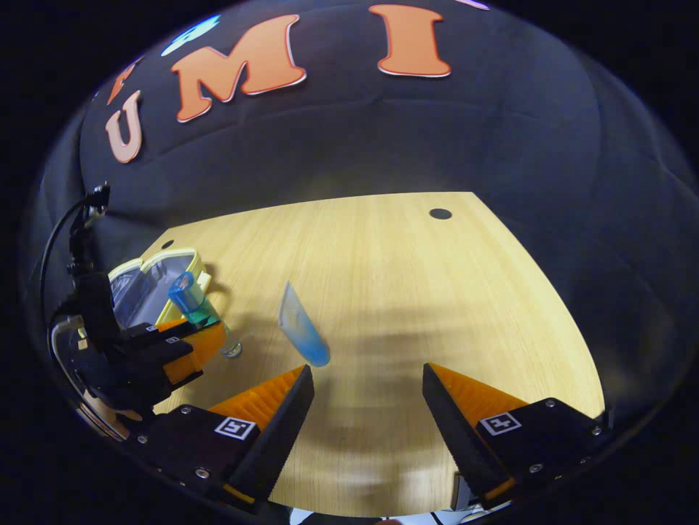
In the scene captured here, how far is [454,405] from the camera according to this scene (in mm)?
86

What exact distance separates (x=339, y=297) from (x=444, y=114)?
0.515 metres

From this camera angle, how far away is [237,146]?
0.489m

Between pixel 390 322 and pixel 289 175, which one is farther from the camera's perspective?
pixel 289 175

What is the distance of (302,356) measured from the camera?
25.5 cm

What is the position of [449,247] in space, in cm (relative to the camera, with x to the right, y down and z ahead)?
(18.5, -3.2, 40.6)

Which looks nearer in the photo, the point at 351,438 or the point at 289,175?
the point at 351,438

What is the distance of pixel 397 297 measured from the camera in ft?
1.095

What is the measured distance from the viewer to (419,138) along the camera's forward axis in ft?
1.549

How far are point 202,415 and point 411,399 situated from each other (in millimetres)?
218

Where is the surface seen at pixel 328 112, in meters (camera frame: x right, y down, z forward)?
(-0.053, -0.386, 0.429)

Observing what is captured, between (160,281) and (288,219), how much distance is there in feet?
1.252

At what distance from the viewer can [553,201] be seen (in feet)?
1.375

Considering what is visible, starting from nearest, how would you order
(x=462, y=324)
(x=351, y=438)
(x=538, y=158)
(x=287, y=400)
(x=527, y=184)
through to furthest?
(x=287, y=400)
(x=351, y=438)
(x=462, y=324)
(x=538, y=158)
(x=527, y=184)

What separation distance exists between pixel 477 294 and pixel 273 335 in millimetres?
310

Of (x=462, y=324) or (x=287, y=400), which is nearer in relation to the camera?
(x=287, y=400)

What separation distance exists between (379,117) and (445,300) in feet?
1.512

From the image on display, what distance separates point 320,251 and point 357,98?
39.6 centimetres

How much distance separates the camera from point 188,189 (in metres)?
0.586

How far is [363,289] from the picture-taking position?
0.357 meters

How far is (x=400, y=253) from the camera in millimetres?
414

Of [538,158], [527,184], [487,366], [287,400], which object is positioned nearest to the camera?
[287,400]

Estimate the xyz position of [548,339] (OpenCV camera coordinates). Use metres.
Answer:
(0.276, 0.120, 0.221)
